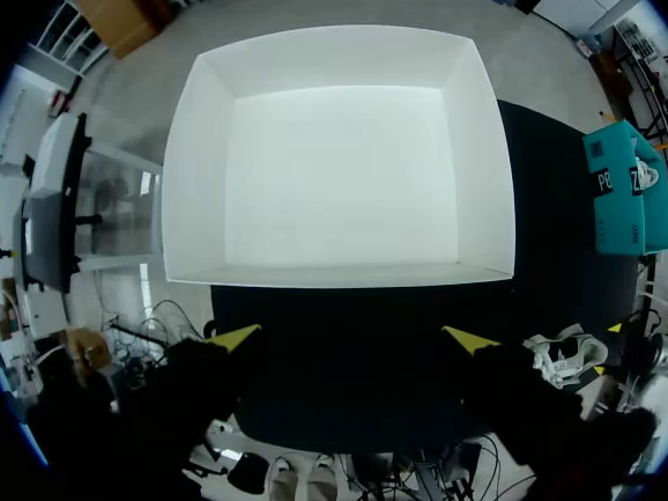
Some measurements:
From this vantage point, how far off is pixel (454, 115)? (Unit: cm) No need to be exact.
about 30 centimetres
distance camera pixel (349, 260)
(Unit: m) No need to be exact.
about 0.35 metres
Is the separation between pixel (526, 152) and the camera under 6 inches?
no
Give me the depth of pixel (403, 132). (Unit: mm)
about 334 millimetres
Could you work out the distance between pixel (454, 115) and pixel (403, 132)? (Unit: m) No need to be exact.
about 0.09 metres
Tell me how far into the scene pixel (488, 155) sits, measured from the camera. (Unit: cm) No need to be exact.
about 23 centimetres
